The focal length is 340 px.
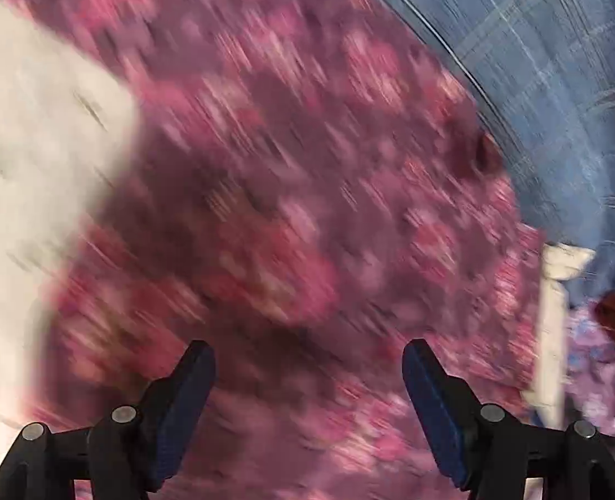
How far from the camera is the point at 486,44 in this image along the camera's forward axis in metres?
0.26

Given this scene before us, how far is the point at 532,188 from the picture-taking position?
394 mm

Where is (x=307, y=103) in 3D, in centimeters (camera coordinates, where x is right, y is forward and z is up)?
(0.0, 21.4, 9.7)

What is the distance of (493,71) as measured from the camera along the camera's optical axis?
0.935 ft

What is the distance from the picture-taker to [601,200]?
0.38 meters

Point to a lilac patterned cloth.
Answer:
(603, 376)

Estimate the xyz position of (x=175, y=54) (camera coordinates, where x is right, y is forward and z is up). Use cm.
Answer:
(-7.8, 16.8, 11.6)

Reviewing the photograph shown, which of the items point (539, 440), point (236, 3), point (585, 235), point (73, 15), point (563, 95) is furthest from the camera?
point (585, 235)

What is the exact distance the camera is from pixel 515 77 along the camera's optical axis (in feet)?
0.94

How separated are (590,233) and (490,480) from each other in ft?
1.92

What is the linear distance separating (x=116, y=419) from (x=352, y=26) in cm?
27.8

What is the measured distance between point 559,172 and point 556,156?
28mm

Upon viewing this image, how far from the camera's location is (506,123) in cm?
33.1

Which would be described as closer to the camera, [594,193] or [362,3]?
[362,3]

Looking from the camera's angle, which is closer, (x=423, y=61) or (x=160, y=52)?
(x=160, y=52)

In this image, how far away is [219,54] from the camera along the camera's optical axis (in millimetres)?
182

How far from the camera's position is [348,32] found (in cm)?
22.5

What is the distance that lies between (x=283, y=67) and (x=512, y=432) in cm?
22.6
